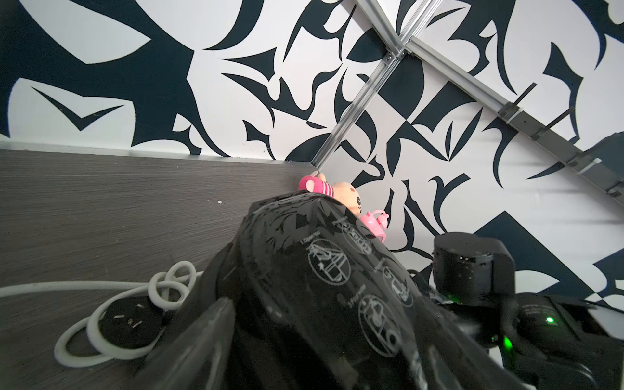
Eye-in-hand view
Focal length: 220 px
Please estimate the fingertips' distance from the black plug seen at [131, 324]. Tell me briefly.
Roughly 223 millimetres.

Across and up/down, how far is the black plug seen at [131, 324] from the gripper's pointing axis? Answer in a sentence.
Shift 179 millimetres to the left and 115 millimetres down.

